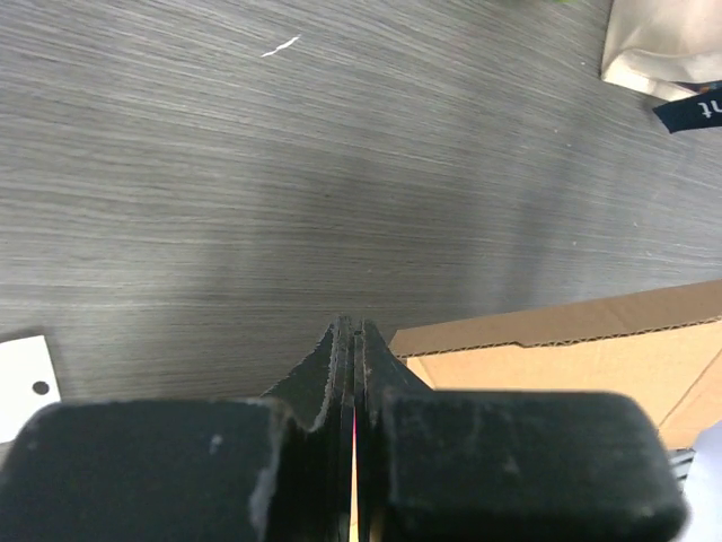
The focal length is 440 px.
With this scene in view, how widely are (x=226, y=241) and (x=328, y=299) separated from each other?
78 millimetres

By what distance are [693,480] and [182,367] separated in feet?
2.63

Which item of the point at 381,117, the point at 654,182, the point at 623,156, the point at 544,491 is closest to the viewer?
the point at 544,491

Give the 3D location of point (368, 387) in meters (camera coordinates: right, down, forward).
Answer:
(0.001, 0.022, 0.085)

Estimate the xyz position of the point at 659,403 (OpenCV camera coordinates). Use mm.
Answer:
(166, 73, 245)

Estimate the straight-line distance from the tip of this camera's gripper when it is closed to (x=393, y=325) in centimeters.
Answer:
17.9

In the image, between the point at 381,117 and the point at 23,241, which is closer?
the point at 23,241

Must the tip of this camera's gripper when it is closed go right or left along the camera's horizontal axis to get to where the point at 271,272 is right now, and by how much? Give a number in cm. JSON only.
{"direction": "left", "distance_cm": 5.2}

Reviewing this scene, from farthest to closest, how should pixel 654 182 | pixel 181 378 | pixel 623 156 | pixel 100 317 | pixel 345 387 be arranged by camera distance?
pixel 654 182 → pixel 623 156 → pixel 181 378 → pixel 100 317 → pixel 345 387

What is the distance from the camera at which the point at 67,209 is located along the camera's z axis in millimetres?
210

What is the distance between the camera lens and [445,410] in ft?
0.11

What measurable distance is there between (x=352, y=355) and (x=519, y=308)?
0.32m

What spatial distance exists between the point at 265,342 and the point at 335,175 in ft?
0.37

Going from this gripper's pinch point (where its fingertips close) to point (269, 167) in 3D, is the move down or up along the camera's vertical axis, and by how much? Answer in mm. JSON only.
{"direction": "up", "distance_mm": 79}

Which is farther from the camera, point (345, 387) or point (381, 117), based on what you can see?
point (381, 117)

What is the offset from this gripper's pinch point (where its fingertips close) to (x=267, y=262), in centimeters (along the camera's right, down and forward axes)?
(-5.3, -2.5, 11.8)

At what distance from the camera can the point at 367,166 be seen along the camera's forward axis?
0.28m

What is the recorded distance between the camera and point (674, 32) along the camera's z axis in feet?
1.04

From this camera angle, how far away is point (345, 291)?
29.9 cm

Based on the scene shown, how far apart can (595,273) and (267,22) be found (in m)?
0.37

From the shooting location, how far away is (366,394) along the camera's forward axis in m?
0.08

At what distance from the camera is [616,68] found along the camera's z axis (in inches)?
14.23

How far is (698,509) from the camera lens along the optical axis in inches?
26.68

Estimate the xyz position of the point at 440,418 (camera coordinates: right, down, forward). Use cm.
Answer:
(0.6, 1.1, 3.3)

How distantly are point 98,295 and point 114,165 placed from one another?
0.07m

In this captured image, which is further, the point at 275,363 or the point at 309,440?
the point at 275,363

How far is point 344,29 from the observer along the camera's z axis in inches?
10.01
